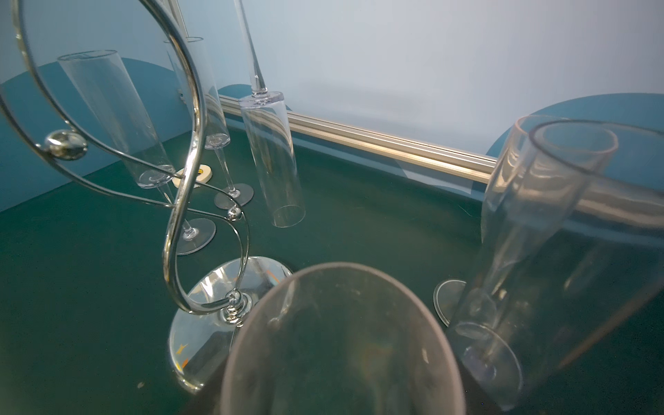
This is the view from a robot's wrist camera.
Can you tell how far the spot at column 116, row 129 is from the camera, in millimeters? 253 mm
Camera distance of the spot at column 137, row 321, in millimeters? 275 mm
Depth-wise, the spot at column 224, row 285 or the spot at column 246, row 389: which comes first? the spot at column 246, row 389
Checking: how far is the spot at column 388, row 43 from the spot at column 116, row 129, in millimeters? 393 mm
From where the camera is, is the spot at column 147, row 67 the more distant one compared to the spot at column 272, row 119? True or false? true
